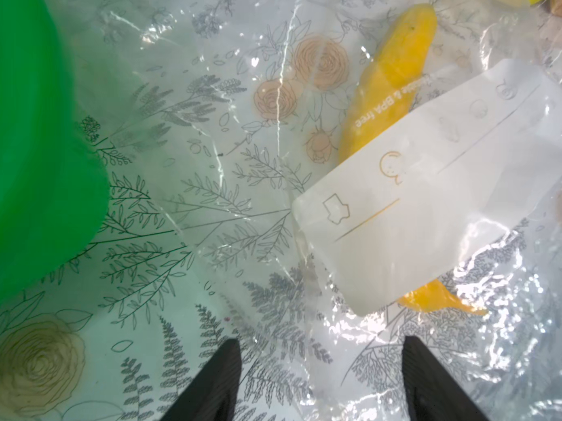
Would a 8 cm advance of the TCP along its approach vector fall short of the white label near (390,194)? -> No
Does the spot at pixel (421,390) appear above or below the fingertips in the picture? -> Below
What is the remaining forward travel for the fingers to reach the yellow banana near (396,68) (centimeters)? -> 11.4 cm
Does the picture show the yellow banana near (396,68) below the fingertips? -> No
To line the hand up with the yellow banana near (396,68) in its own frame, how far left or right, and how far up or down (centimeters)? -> Right 4.6 cm, then up 7.7 cm
